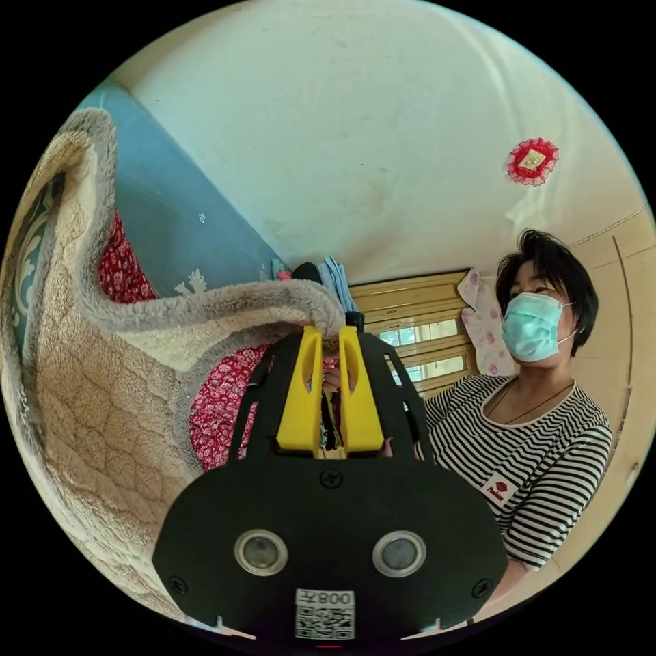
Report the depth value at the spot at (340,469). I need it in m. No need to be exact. approximately 0.05 m
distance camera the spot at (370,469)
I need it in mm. approximately 49 mm
